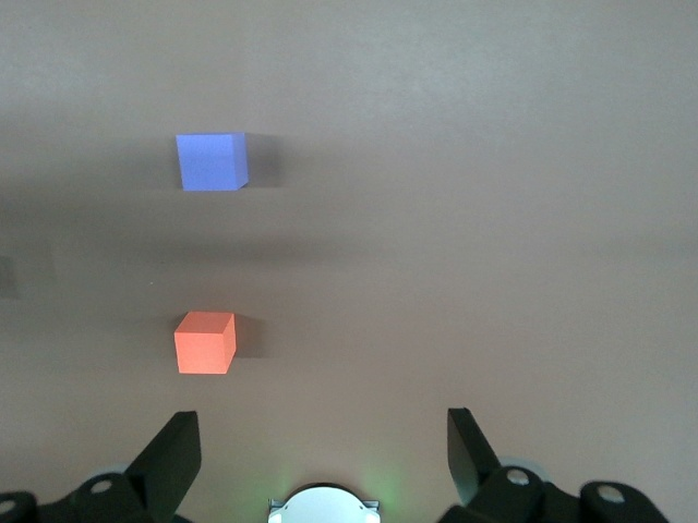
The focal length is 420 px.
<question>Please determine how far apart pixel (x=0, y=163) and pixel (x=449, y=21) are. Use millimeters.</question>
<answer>561 millimeters</answer>
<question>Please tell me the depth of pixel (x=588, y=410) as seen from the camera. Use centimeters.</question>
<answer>64.6 centimeters</answer>
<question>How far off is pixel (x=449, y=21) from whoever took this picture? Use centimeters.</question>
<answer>46.1 centimeters</answer>
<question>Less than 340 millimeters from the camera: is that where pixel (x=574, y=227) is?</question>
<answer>No</answer>
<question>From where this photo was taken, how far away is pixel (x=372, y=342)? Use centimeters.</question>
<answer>60.3 centimeters</answer>
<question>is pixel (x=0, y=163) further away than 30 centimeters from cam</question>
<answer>Yes</answer>
